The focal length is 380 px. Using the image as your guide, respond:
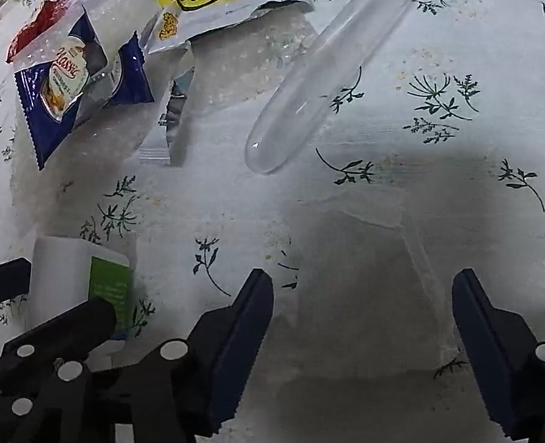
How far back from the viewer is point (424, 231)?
0.145 meters

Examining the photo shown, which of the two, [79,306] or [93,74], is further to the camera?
[93,74]

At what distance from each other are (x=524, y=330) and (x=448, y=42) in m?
0.161

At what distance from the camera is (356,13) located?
19.3cm

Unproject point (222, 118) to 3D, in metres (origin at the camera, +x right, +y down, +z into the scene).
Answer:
(-0.028, -0.053, 0.193)

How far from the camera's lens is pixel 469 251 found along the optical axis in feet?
0.449

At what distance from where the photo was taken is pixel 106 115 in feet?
0.691

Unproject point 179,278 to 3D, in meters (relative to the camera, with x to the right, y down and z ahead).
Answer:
(-0.044, 0.027, 0.171)

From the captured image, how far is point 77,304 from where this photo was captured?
141mm

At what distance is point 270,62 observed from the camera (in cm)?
19.7

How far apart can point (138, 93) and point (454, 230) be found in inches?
6.98

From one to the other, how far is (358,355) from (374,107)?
0.370 feet

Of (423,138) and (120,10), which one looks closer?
(423,138)

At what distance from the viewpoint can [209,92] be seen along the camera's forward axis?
7.91 inches

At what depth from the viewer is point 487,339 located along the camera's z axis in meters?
0.076

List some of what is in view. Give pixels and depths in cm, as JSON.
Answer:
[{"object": "crumpled tissue", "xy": [369, 294], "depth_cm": 14.4}]

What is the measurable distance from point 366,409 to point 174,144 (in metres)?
0.158

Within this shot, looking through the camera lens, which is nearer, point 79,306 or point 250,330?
point 250,330
